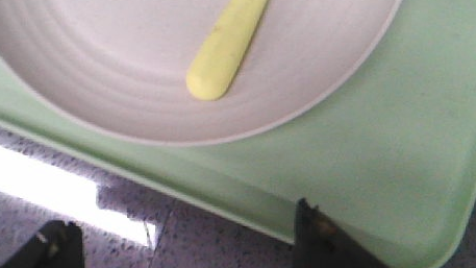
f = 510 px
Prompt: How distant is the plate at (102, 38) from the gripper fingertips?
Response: 17.5 centimetres

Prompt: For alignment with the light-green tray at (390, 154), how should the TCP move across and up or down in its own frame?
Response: right: 10.9 centimetres; down: 4.4 centimetres

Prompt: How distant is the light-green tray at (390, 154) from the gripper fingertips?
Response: 18.9 centimetres

